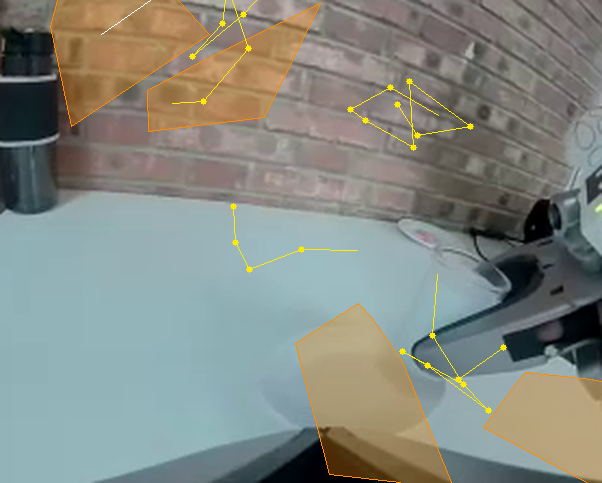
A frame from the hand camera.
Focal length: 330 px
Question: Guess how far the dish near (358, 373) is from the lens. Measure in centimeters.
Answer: 27.4 cm

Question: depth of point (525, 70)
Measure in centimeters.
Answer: 61.9 cm

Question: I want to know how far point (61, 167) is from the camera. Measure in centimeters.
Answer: 49.3 cm

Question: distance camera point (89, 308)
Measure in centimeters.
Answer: 27.4 cm

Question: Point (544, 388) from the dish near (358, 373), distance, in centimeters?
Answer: 23.8 cm

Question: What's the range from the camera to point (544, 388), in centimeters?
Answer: 29.7 cm

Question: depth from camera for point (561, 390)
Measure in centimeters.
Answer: 29.7 cm

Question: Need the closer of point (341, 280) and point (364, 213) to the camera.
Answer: point (341, 280)

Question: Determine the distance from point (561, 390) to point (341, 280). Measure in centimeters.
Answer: 31.5 cm

